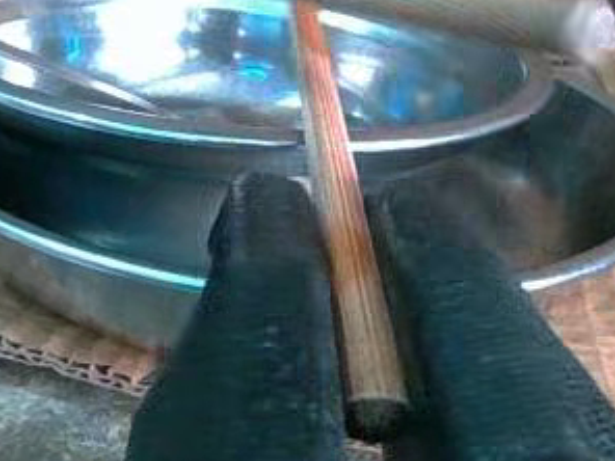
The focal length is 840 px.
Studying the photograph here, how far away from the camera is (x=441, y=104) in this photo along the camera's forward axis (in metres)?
0.21

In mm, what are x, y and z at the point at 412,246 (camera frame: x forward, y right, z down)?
(85, 10, 1)

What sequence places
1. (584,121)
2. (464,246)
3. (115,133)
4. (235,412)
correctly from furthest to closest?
(584,121), (115,133), (464,246), (235,412)

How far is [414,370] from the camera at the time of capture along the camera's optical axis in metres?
0.07

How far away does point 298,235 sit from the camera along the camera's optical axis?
0.09 meters

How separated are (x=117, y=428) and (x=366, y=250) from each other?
6.8 centimetres

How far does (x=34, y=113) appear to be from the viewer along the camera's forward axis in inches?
5.16

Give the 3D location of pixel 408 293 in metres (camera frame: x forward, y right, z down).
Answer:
(0.078, 0.009, 0.006)

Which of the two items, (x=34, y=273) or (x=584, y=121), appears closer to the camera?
(x=34, y=273)

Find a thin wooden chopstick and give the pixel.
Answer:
[329,136]

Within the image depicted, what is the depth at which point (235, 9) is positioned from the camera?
0.22 m

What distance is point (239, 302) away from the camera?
2.85 inches

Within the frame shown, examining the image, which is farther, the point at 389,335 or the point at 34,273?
the point at 34,273

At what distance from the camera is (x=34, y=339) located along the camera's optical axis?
0.14m

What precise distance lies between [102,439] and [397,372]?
7.8 centimetres

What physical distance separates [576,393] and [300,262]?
27 millimetres

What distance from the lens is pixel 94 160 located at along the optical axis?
0.454 feet

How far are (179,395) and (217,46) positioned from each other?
0.571 feet
